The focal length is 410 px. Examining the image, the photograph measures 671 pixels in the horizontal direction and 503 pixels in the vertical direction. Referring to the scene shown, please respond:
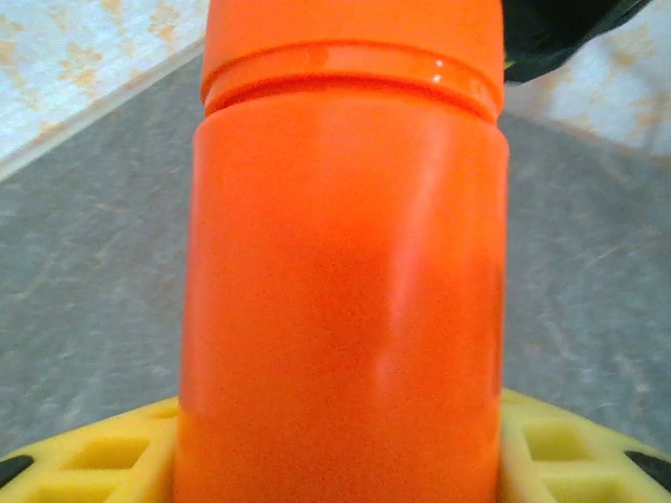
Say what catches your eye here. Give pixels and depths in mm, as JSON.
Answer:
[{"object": "orange bottle", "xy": [341, 293], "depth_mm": 51}]

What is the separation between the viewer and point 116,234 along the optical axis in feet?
1.288

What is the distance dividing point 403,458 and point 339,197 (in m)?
0.034

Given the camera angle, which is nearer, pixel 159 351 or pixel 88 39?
pixel 159 351

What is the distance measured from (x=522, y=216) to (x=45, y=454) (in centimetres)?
47.8

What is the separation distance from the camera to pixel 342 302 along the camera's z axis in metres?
0.051

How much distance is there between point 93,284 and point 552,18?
1.229ft

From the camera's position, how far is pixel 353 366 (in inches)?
2.02

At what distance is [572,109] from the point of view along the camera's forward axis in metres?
0.596

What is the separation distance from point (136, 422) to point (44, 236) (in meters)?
0.394

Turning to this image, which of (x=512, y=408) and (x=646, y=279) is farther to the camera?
(x=646, y=279)

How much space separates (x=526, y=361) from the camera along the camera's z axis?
354 mm

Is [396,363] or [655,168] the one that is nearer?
[396,363]

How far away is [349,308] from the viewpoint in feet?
0.169

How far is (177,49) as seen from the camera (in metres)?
0.605

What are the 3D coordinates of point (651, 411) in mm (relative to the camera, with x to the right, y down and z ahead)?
(265, 131, 338)

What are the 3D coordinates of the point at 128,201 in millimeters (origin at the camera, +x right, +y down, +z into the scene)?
(-206, -52, 418)

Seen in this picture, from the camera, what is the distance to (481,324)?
5.7 cm
